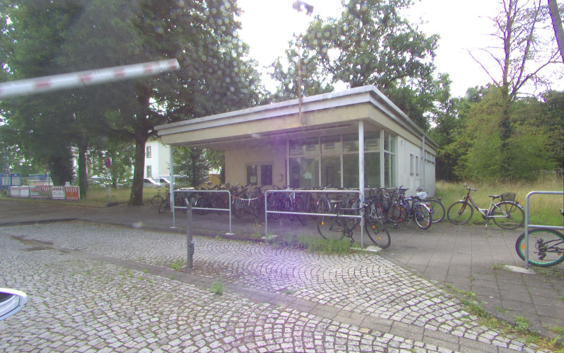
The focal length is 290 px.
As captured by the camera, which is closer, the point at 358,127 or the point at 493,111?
the point at 358,127

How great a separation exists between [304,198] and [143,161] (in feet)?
39.4

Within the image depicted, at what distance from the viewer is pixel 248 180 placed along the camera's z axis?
52.3 feet

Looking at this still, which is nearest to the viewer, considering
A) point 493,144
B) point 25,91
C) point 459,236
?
point 25,91

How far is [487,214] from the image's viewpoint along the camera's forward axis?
781 centimetres

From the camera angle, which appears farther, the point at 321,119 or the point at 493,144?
the point at 493,144

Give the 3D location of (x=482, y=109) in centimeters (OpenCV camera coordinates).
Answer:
(1559, -543, 2247)

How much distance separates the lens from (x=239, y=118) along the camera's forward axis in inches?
414

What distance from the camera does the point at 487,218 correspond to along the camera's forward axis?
25.3 feet

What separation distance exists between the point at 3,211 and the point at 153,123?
1002 cm

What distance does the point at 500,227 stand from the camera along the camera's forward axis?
24.1 feet

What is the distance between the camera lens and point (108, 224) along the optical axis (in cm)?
1100

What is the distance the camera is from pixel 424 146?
52.4 ft

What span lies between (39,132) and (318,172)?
840 inches

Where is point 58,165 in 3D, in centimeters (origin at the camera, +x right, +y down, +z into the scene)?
(-2386, -165, 3074)

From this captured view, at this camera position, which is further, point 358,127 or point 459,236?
point 358,127

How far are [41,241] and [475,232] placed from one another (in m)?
12.3

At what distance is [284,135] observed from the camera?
1031 centimetres

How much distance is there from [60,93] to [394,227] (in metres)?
7.67

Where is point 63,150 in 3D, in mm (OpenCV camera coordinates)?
(-19176, -2647, 25245)

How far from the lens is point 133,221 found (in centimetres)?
1074

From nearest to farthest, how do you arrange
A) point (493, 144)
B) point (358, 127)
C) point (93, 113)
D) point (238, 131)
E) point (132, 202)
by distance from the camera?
1. point (358, 127)
2. point (238, 131)
3. point (93, 113)
4. point (132, 202)
5. point (493, 144)

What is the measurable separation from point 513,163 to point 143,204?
2569cm
